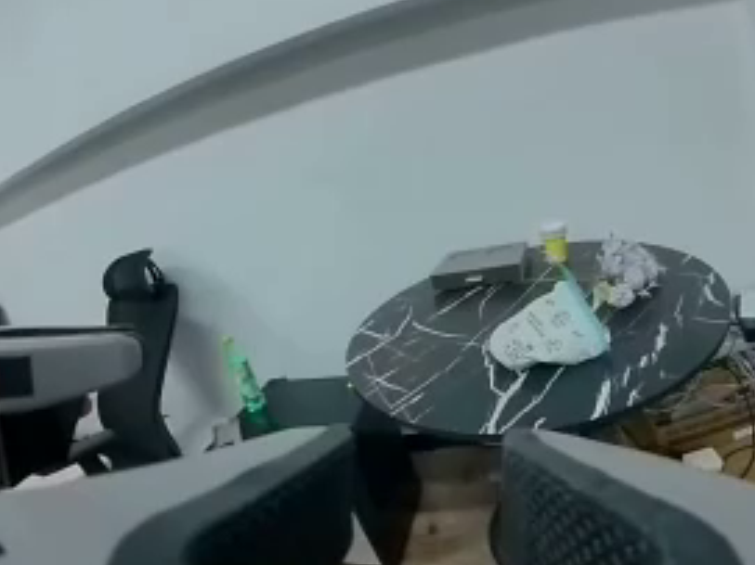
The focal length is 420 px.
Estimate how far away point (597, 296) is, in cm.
82.8
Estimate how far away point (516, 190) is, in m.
1.232
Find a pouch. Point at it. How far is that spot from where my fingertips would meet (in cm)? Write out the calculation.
Where the fingertips would meet: at (408, 432), depth ≈ 10.7 cm
Pouch: at (550, 329), depth ≈ 64.4 cm
Forward = object depth - fingertip depth = 64.4 - 10.7 = 53.7 cm
Right of the fingertips ≈ 19.0 cm
Down from the fingertips ≈ 9.7 cm
Straight-line distance = √(forward² + right² + down²) = √(53.7² + 19.0² + 9.7²) = 57.8 cm
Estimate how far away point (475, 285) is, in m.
1.049
